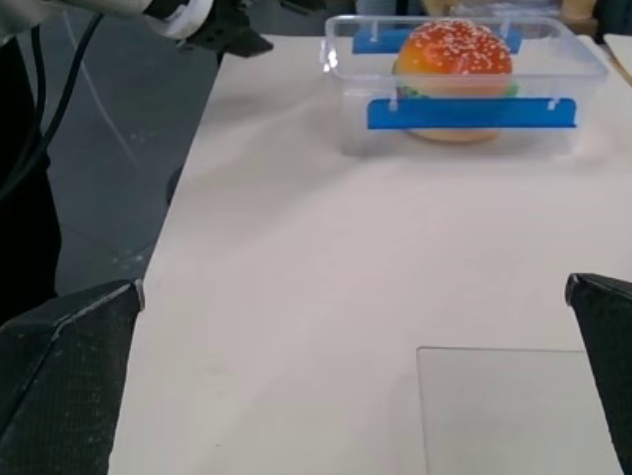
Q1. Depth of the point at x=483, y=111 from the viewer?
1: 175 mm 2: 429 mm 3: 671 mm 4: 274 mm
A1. 2: 429 mm

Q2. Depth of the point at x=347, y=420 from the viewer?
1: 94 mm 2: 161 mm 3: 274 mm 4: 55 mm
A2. 3: 274 mm

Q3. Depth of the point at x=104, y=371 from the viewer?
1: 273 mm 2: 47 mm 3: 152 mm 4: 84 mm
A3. 4: 84 mm

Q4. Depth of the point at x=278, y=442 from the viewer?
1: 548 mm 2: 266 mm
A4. 2: 266 mm

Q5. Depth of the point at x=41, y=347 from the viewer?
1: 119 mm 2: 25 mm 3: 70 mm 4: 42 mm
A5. 3: 70 mm

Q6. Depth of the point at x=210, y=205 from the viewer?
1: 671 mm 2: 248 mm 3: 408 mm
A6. 3: 408 mm

